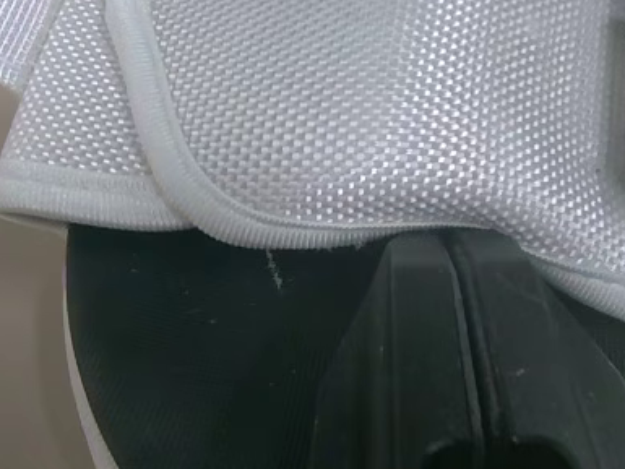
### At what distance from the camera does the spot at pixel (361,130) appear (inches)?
3.6 in.

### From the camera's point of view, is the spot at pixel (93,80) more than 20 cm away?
No.

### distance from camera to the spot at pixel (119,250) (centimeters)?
10.4 cm.

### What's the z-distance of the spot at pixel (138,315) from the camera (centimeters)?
10.0 cm.

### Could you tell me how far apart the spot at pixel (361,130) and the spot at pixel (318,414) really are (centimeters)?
4.3 cm.

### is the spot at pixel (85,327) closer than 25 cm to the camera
Yes.

